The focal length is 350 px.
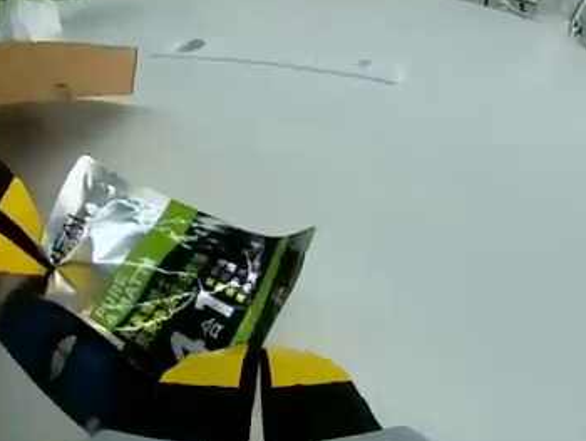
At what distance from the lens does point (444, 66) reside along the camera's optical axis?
1.123 ft

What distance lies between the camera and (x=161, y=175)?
0.703ft

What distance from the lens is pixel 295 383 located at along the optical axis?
8.6 centimetres

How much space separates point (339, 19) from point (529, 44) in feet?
1.142

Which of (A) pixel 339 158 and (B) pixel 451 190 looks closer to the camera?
(B) pixel 451 190

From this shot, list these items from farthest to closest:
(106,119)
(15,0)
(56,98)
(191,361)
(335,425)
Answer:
1. (15,0)
2. (106,119)
3. (56,98)
4. (191,361)
5. (335,425)

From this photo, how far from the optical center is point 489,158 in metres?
0.227

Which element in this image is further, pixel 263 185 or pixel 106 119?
pixel 106 119

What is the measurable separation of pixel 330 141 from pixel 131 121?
164 millimetres

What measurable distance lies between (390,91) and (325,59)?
90 millimetres

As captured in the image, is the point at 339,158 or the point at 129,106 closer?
the point at 339,158

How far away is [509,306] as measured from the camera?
0.486ft

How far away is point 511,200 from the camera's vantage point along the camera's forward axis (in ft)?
0.650

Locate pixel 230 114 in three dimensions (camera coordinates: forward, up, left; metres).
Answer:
(0.265, 0.083, 0.048)

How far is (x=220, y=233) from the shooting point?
0.551ft

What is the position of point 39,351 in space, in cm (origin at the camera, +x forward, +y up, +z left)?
(12.3, -6.3, 11.3)

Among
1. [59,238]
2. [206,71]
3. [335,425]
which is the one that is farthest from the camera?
[206,71]

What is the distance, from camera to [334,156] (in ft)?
0.744

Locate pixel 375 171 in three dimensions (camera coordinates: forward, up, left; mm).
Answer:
(216, 30, -52)

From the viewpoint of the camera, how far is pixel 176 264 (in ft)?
0.513

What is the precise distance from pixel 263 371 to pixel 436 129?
22.5 centimetres

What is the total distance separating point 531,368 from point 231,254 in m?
0.153

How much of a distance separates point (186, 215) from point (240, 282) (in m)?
0.049
